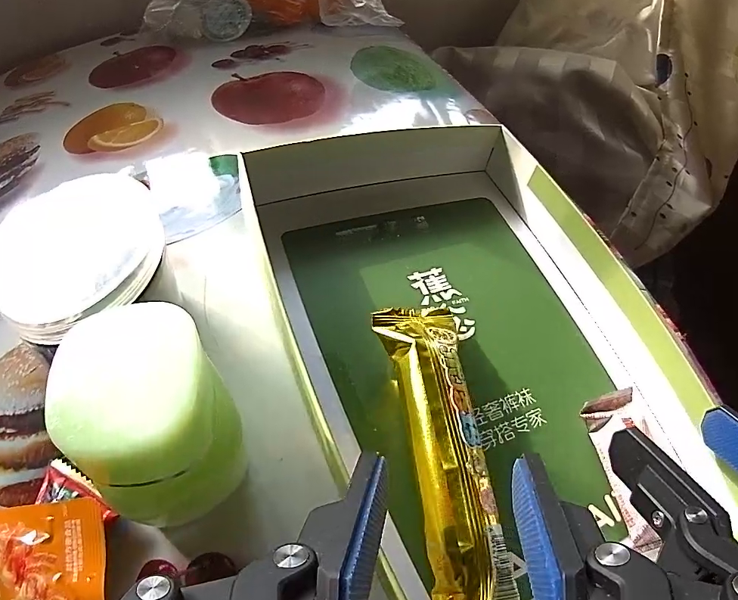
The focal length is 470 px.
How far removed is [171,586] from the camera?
0.068 metres

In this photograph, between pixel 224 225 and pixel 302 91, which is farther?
pixel 302 91

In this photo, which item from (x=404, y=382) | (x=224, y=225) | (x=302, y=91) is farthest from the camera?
(x=302, y=91)

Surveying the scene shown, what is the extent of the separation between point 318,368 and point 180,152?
6.84 inches

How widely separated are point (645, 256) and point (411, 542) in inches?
19.95

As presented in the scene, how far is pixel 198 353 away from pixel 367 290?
104 mm

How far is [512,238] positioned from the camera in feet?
0.788

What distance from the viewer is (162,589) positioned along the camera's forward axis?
6.7cm

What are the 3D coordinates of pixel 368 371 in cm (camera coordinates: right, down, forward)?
(0.0, 2.8, 18.4)

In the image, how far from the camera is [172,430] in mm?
102

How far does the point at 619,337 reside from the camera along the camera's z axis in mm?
197

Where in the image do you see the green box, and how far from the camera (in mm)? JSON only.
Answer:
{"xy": [609, 264], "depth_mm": 196}

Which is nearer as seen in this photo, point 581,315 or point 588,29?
point 581,315

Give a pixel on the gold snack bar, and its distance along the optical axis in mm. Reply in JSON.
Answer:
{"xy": [449, 485], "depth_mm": 138}

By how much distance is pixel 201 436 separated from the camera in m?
0.112

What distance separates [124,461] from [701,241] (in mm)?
848

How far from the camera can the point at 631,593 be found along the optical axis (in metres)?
0.056

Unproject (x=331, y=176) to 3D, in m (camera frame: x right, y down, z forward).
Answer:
(-0.020, -0.062, 0.230)

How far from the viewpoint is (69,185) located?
6.01 inches
